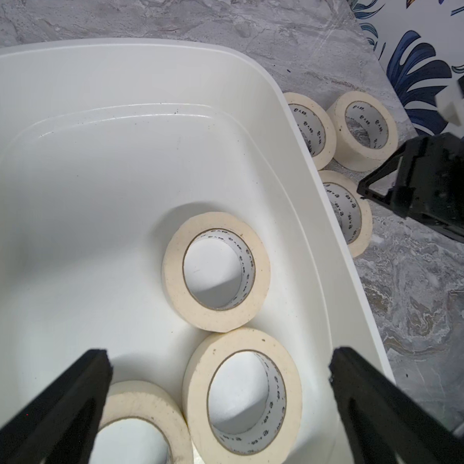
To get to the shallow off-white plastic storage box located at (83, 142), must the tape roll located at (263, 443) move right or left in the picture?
left
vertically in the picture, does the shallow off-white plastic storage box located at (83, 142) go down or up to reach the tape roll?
down
